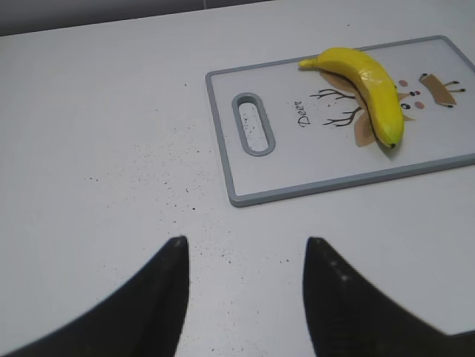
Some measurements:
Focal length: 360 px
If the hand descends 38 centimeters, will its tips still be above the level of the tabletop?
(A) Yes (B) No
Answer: (B) No
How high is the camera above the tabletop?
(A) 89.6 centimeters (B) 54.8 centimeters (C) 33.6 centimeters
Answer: (C) 33.6 centimeters
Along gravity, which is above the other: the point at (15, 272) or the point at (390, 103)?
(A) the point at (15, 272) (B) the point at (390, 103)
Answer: (B) the point at (390, 103)
